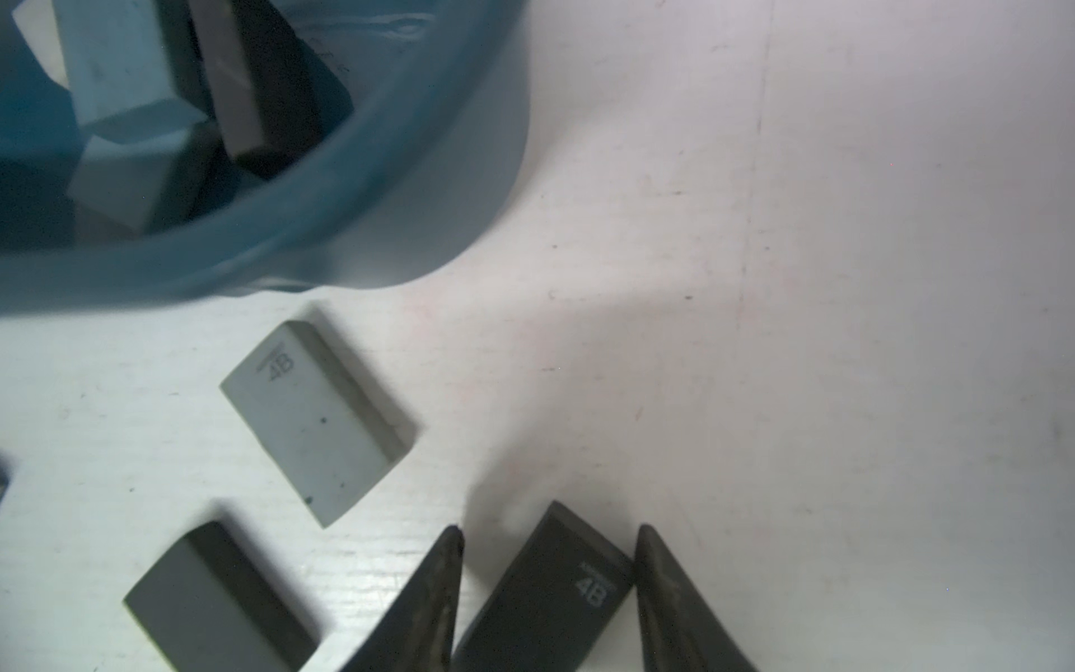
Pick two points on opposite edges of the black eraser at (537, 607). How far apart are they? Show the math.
Actual size ≈ 2.4 cm
Endpoints: (498, 582), (593, 645)
Apparent size = √((593 − 498)² + (645 − 582)²) = 114 px
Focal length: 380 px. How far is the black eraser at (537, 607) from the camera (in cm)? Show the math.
Distance from the camera = focal length × actual size ÷ apparent size = 380 × 2.4 ÷ 114 = 8.0 cm
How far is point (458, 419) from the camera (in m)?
0.09
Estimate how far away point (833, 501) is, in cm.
8.8
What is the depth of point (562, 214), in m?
0.09
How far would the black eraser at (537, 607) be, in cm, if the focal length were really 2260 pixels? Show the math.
Distance from the camera = focal length × actual size ÷ apparent size = 2260 × 2.4 ÷ 114 = 47.6 cm
